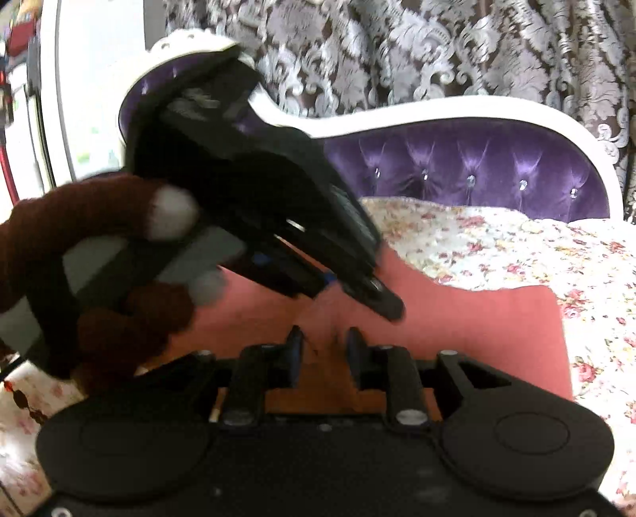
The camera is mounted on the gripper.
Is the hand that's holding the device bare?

No, it's wearing a brown glove with pale fingertips.

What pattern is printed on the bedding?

A floral print

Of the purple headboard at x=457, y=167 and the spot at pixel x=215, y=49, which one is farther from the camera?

the spot at pixel x=215, y=49

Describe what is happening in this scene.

A gloved hand holds a black and grey handheld device over a piece of salmon-coloured fabric, with black gripper jaws in the foreground. They are above a bed that has light patterned bedding and an ornate headboard. Patterned curtains hang behind the bed.

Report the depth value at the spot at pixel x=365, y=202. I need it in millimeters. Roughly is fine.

547mm

